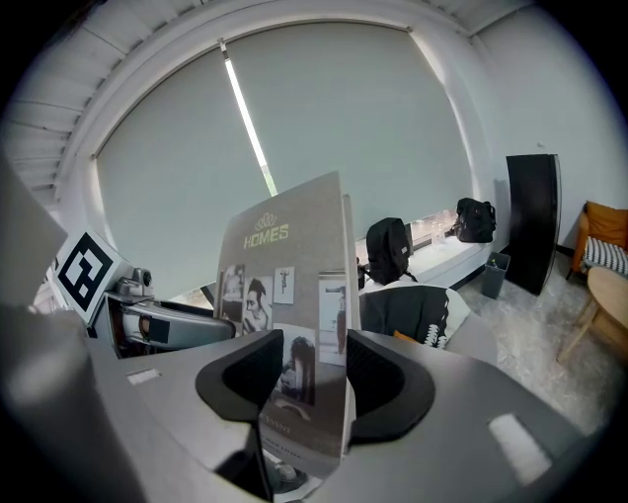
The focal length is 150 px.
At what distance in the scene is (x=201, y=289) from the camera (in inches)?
40.99

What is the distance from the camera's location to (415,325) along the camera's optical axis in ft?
2.046

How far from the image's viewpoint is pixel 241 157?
30.78 inches

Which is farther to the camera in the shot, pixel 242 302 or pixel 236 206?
pixel 236 206

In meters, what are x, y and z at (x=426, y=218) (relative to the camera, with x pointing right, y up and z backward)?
(0.921, 0.273, -1.053)

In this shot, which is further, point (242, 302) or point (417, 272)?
point (417, 272)

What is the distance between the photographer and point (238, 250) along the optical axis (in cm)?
15.0

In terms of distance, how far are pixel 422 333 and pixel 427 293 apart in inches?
7.87

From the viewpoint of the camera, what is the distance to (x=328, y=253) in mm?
111

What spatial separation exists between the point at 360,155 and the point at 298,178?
0.423m

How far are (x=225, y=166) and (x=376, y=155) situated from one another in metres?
0.964

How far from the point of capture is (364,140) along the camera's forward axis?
2.654ft

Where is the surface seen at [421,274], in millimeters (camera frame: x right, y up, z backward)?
(727, -151, -883)

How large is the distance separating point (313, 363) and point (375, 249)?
0.854 meters

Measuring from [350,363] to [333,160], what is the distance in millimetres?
985

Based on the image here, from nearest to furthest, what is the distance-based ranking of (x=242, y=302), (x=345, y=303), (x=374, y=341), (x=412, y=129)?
(x=374, y=341) → (x=345, y=303) → (x=242, y=302) → (x=412, y=129)

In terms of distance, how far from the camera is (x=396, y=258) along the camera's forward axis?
2.754 feet

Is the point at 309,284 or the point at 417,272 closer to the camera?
the point at 309,284

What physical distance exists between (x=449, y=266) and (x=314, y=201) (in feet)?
4.260

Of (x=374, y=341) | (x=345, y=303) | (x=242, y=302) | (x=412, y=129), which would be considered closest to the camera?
(x=374, y=341)

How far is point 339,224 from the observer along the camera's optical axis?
11.3 centimetres

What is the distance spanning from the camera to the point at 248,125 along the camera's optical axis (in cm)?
72.3

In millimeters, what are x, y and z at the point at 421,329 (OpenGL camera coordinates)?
(535, -385, -598)
